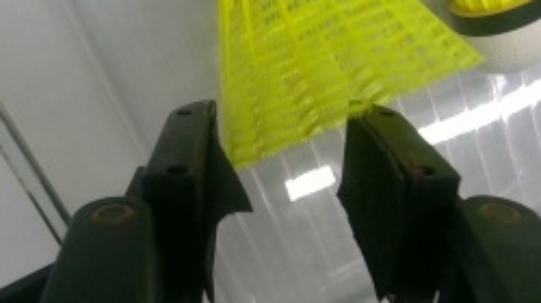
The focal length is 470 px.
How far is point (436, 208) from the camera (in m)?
0.08
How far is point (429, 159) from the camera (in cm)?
8.6
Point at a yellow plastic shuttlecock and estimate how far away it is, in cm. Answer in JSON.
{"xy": [336, 44], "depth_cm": 11.5}
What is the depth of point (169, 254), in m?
0.08
